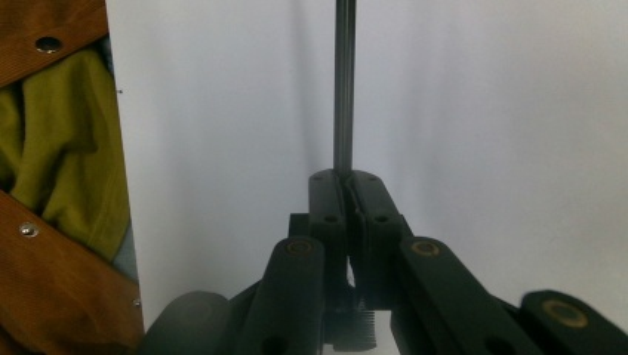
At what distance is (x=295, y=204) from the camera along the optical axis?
0.535ft

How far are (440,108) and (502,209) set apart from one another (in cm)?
5.8

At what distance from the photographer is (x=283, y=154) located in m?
0.16

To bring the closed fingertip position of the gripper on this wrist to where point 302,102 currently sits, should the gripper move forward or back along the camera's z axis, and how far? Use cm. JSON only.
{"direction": "forward", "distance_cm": 5.0}

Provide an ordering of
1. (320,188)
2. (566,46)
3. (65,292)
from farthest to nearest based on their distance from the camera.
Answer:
(65,292), (566,46), (320,188)

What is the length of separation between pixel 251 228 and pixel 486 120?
0.422ft

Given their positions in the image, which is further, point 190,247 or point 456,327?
point 190,247

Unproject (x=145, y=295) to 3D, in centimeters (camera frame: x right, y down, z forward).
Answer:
(-8.8, 6.3, 16.9)

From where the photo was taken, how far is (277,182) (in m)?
0.16

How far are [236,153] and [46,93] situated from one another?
157mm

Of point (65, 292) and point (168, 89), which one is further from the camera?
point (65, 292)

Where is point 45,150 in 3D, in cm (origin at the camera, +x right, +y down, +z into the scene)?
(-17.5, -1.7, 20.8)

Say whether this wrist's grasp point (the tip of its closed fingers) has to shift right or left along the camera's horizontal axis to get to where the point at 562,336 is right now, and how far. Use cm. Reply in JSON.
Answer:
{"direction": "right", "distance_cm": 2.9}

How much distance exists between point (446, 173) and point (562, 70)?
0.07 m

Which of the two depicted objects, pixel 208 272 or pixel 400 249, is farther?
pixel 208 272

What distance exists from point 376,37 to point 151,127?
0.12m

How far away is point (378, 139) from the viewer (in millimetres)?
160

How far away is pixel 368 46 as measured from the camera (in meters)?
0.16

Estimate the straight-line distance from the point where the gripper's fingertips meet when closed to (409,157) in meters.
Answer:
0.06

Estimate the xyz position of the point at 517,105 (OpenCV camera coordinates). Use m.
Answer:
(0.099, -0.034, 0.155)

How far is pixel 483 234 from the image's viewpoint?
6.16 inches

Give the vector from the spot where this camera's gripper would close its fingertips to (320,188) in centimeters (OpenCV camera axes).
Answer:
(-0.7, -0.3, -2.2)

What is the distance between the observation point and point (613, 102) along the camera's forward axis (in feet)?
0.50

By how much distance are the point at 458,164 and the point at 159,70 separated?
0.526 ft

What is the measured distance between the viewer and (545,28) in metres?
0.15

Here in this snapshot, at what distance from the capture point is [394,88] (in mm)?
159

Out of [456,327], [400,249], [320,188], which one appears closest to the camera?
[456,327]
